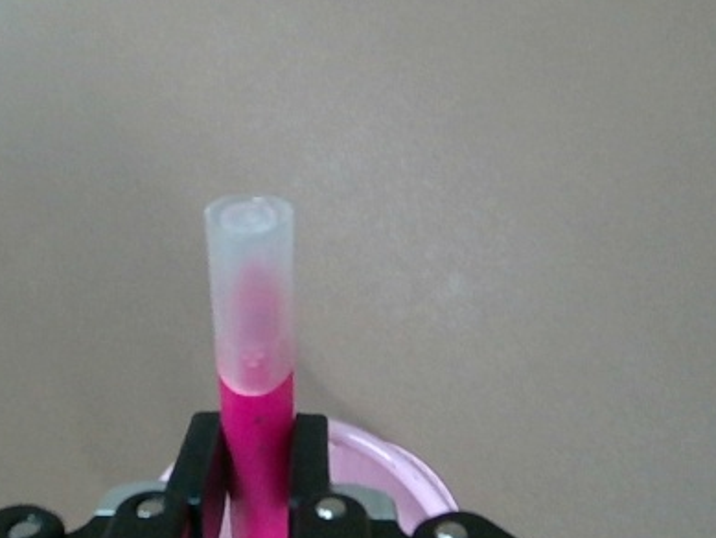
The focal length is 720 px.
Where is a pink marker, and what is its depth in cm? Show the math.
Location: (251, 229)
Opposite edges: (222, 424), (291, 423)
Span in pixels = √((291 − 222)² + (424 − 423)²) = 69 px
Actual span ≈ 1.4 cm
Depth = focal length × actual span ÷ span in pixels = 720 × 1.4 ÷ 69 = 14.6 cm
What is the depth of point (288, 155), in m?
0.309
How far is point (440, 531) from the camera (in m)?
0.111
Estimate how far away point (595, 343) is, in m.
0.259
